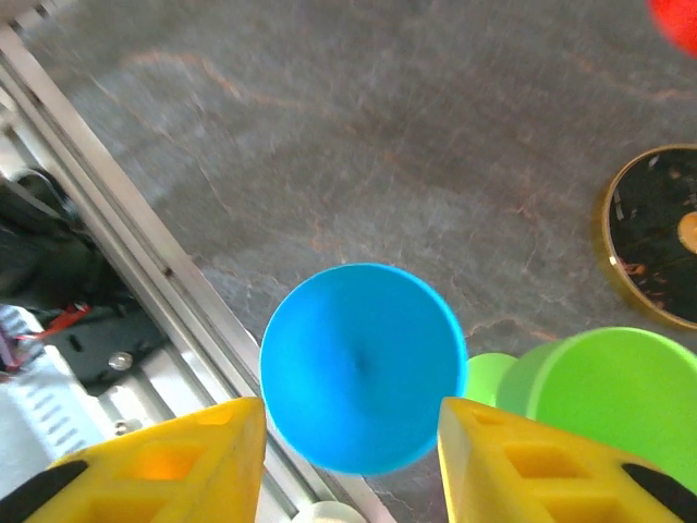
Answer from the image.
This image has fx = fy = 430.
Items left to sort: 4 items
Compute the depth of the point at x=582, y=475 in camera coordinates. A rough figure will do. Close to 6 centimetres.
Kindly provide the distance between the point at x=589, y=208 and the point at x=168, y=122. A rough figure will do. Around 38 centimetres.
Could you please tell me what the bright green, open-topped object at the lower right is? It looks like a green cup lying tilted on its side.
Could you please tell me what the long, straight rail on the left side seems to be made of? Shiny silver metal
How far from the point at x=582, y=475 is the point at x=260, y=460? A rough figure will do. About 6 centimetres.
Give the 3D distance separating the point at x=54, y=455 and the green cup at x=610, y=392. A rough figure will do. About 37 centimetres.
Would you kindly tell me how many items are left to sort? 4 items
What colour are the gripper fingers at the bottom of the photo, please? Yellow
